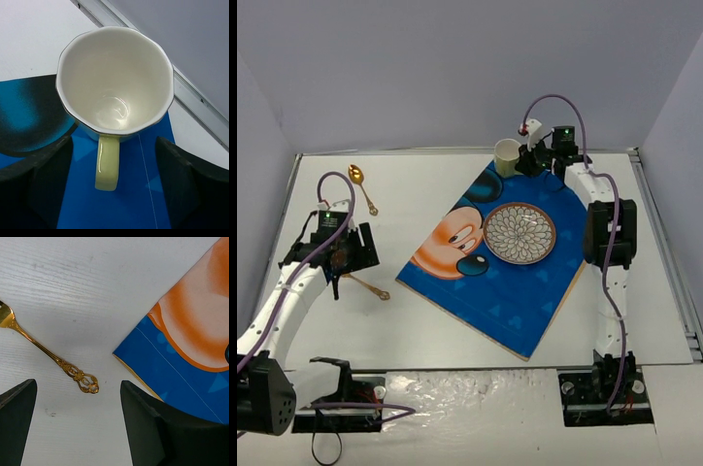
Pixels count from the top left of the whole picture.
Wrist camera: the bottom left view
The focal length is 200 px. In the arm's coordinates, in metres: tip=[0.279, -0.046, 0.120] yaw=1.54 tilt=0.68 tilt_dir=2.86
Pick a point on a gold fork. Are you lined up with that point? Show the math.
Gold fork: pixel (43, 348)
Going straight down, the gripper lands at: (65, 356)
Error right in the picture ≈ -0.026 m
Error up in the picture ≈ 0.010 m
Picture right, in the arm's axes = (cos(yaw), sin(yaw)) = (cos(1.54), sin(1.54)) = (0.031, 1.000)
Picture up, in the arm's axes = (-sin(yaw), cos(yaw)) = (-1.000, 0.031)
Move = error right × picture right + error up × picture up = -0.026 × (0.031, 1.000) + 0.010 × (-1.000, 0.031) = (-0.011, -0.026) m
Goal = tip + move = (0.279, -0.046) + (-0.011, -0.026) = (0.268, -0.072) m
Length of the move = √((-0.011)² + (-0.026)²) = 0.028 m
Lined up (within 0.02 m)? 0.028 ≥ 0.02, so no
